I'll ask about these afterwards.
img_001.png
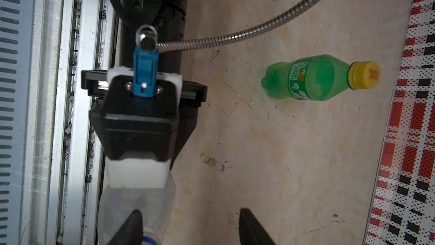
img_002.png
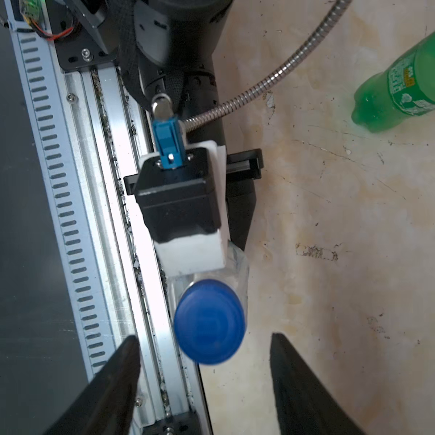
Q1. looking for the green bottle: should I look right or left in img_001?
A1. Right

